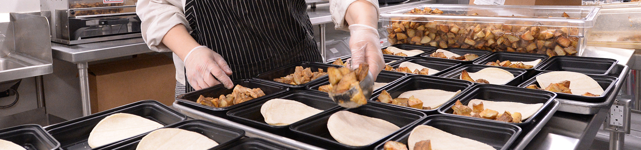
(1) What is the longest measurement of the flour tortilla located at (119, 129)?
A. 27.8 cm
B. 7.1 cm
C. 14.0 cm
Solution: C.
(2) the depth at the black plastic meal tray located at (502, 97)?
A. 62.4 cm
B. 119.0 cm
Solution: B.
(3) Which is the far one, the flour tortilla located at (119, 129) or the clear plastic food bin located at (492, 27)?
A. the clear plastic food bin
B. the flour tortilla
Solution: A.
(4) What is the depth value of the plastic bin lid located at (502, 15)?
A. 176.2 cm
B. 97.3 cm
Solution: A.
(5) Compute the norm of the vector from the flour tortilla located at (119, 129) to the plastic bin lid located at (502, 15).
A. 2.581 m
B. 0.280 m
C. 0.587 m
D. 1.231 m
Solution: D.
